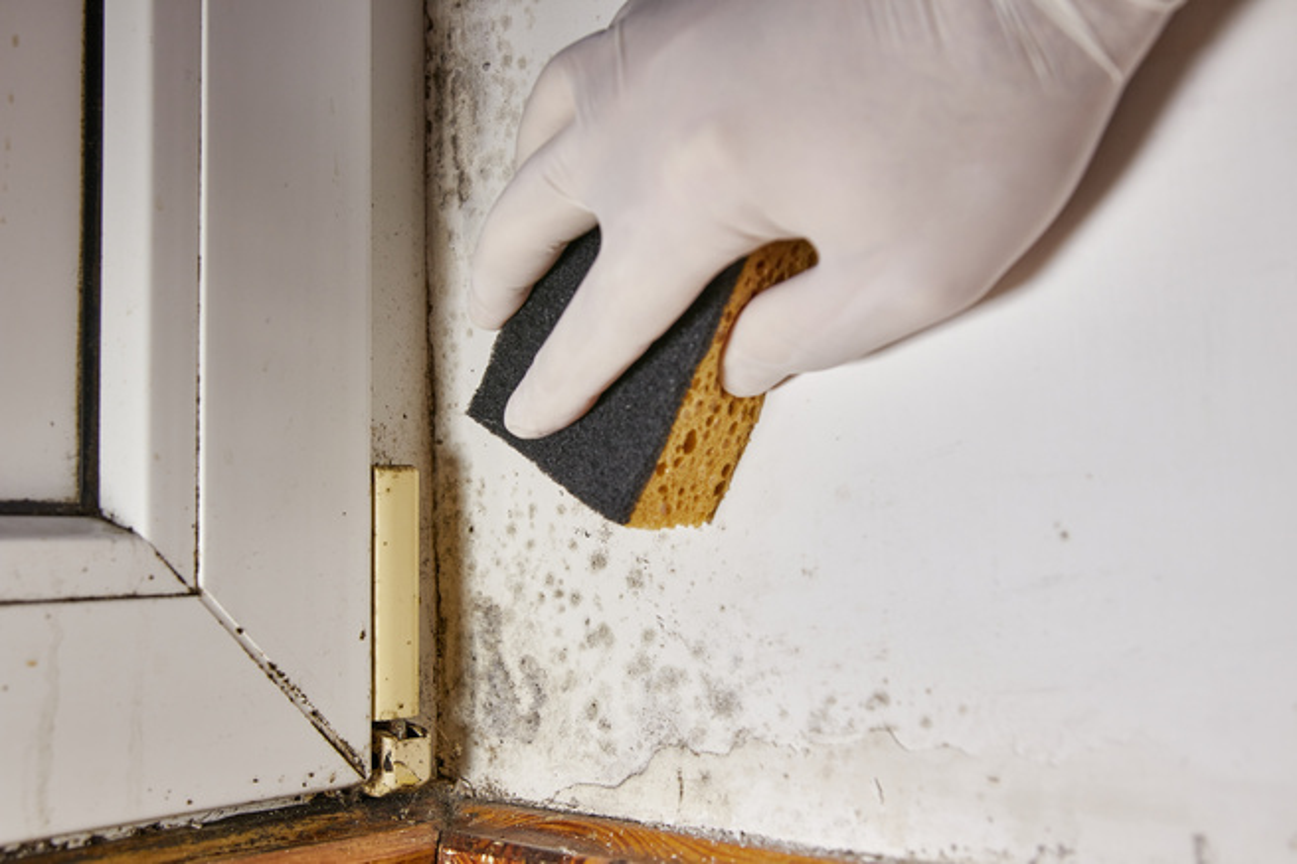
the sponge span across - 0.074 m
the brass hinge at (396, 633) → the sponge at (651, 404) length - 0.125 m
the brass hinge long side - 0.099 m
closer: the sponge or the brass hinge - The sponge
